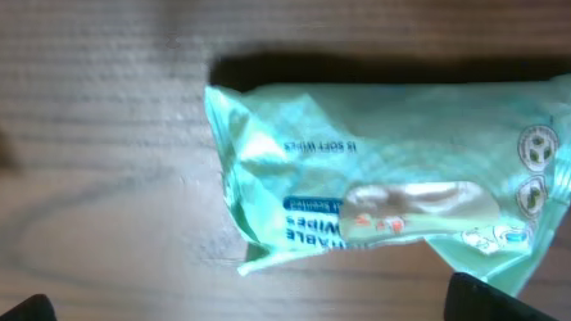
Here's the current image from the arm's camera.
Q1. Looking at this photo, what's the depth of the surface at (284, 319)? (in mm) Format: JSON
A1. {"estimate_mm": 213}

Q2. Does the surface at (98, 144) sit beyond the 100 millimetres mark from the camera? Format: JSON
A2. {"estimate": true}

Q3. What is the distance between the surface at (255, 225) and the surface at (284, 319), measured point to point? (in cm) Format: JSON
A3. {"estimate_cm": 9.8}

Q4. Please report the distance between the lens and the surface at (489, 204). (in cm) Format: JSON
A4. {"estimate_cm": 13.2}

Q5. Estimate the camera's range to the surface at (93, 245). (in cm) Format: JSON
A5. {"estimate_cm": 17.6}

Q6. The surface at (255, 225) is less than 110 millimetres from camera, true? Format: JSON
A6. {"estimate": false}

